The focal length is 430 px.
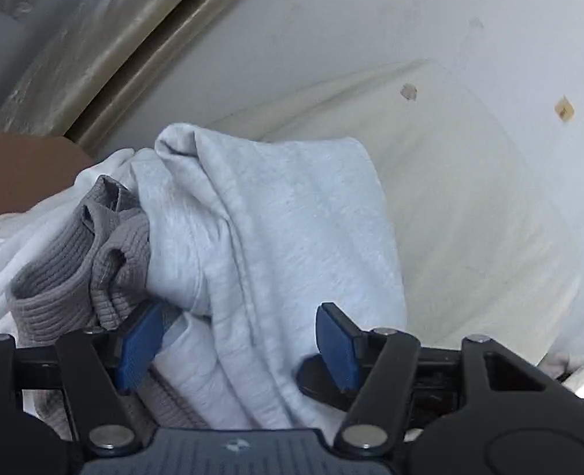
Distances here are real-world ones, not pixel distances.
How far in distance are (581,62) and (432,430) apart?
1.436m

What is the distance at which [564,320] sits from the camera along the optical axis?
87.9 centimetres

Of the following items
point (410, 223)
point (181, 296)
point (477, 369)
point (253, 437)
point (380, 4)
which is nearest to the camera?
point (253, 437)

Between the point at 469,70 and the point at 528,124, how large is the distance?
0.236 metres

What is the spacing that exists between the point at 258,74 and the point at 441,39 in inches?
20.86

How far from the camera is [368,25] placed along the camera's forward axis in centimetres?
107.2

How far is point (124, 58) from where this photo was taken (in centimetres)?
82.5

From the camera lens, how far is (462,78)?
1083 millimetres

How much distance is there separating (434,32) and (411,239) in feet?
2.191

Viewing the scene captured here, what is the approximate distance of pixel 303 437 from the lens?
64 millimetres

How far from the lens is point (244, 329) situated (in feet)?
0.501

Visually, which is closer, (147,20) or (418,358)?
(418,358)

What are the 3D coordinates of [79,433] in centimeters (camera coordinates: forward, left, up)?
(6.0, 3.4, -3.3)

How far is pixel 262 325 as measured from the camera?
6.07 inches

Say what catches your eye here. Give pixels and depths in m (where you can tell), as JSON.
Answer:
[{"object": "pale grey sweatshirt", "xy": [276, 224]}, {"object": "darker ribbed cuff", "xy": [80, 270]}, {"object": "white wall", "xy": [432, 27], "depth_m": 1.062}]

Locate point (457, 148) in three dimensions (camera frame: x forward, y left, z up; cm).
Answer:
(79.8, -33.2, 17.0)

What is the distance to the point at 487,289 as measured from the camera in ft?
2.697

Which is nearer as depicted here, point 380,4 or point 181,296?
point 181,296
